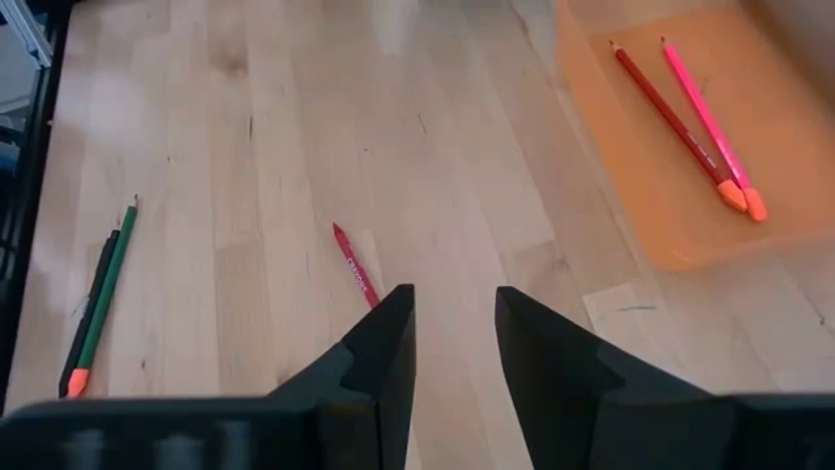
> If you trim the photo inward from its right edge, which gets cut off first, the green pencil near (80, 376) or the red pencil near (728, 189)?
The red pencil.
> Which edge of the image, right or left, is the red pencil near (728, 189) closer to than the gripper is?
Right.
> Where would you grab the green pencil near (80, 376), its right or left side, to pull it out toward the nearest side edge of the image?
Left.
